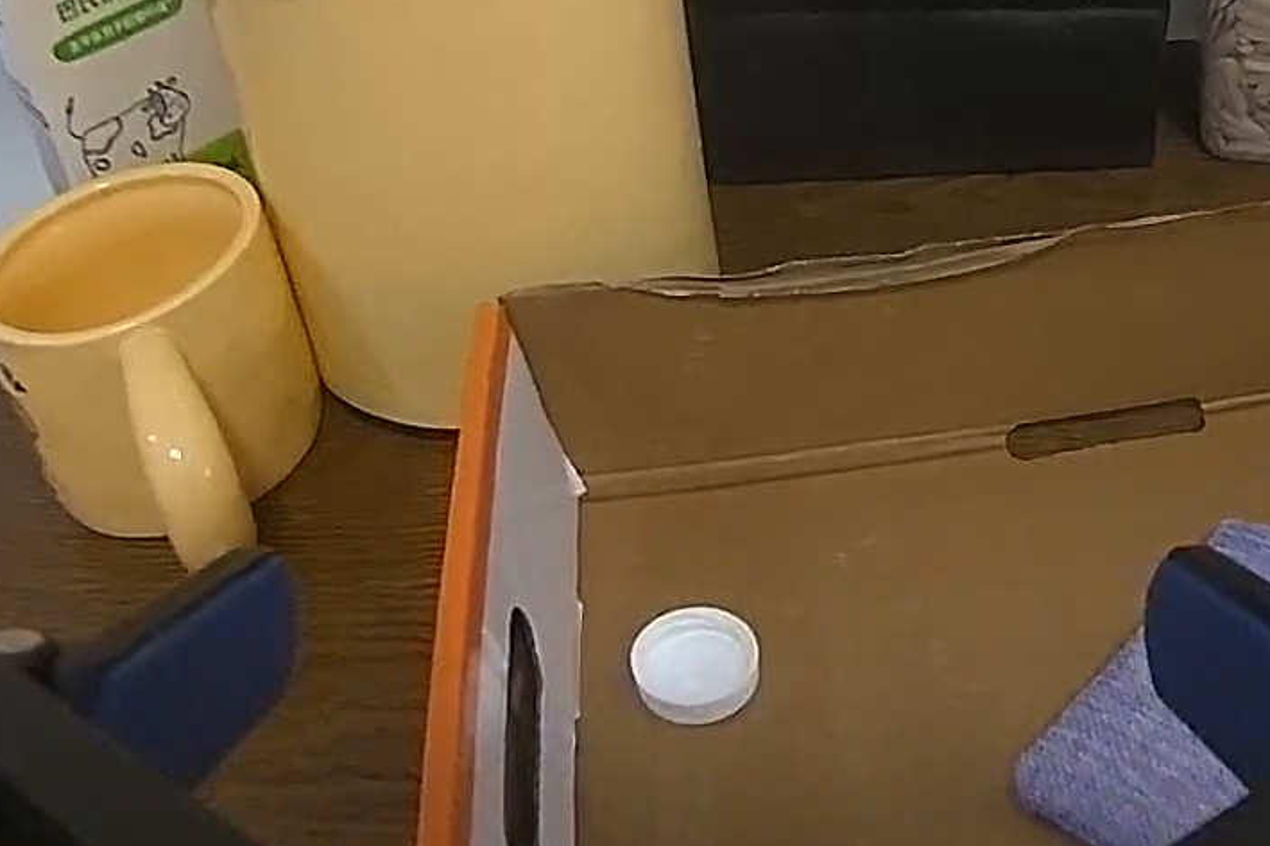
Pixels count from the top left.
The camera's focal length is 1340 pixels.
Q1. Determine whether the white cap near <697, 662> is wider than 7.4 centimetres.
A1. Nope

Q2. camera to the white cap near <697, 662> distance pls
A2. 30.4 centimetres

